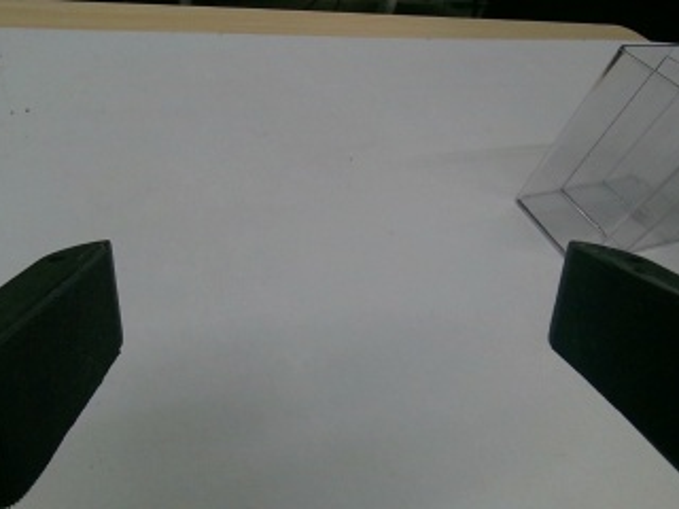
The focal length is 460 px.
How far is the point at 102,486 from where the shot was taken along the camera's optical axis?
5.93 inches

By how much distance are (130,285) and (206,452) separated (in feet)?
0.275

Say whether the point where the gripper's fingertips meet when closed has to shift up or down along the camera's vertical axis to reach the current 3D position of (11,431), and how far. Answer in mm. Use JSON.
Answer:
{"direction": "down", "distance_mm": 22}

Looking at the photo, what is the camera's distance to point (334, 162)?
0.966 feet

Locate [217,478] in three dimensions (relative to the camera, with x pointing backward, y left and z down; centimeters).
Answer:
(-16.1, 4.4, 8.0)

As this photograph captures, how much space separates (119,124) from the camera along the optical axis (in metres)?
0.272

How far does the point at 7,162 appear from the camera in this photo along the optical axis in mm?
231

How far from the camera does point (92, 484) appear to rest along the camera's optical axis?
15.0 cm

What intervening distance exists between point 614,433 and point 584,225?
0.430 ft

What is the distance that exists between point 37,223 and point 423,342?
19.4 cm

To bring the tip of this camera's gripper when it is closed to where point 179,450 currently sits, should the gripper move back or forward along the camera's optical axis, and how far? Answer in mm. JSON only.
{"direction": "forward", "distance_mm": 52}

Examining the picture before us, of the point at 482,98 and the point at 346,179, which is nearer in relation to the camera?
the point at 346,179

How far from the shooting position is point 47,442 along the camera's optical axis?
66 millimetres

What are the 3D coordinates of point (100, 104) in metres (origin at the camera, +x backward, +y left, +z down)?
(-0.279, 0.151, -0.095)

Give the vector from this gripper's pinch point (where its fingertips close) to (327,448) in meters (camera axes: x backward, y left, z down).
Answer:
(-0.066, 0.006, 0.073)

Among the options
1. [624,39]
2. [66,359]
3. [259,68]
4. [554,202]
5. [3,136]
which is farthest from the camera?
[624,39]

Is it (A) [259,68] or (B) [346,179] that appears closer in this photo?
(B) [346,179]

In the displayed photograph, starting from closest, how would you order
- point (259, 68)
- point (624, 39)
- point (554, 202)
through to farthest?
1. point (554, 202)
2. point (259, 68)
3. point (624, 39)

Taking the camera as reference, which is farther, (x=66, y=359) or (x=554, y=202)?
(x=554, y=202)

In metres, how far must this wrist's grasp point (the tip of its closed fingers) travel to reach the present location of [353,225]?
0.151

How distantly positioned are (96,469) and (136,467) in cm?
1.3

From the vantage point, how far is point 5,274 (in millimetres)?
191

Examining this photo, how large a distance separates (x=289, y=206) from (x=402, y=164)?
3.61 inches

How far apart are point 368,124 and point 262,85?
8.3 cm

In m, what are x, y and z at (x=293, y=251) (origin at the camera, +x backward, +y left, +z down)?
(-0.239, 0.024, -0.002)

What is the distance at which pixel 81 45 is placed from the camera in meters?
0.316

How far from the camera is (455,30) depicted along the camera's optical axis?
522 mm
